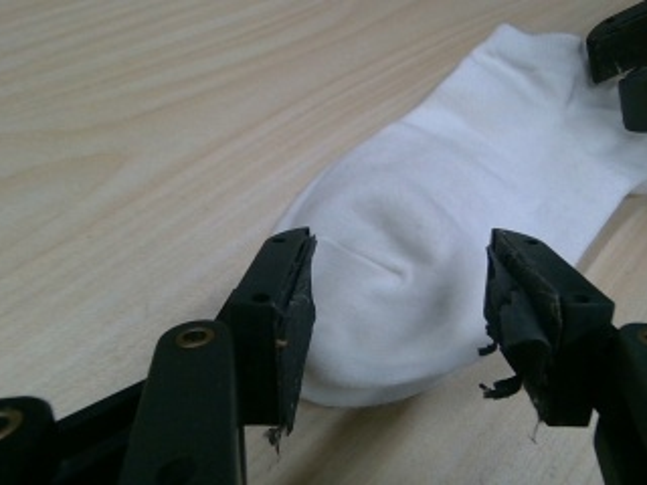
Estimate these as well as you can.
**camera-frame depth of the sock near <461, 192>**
Roughly 141 mm.

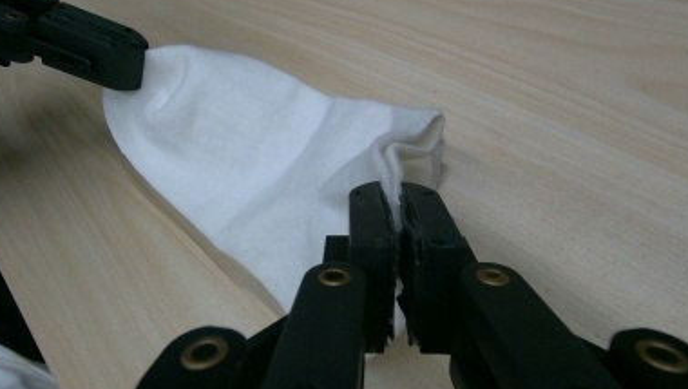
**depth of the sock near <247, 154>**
Roughly 177 mm.

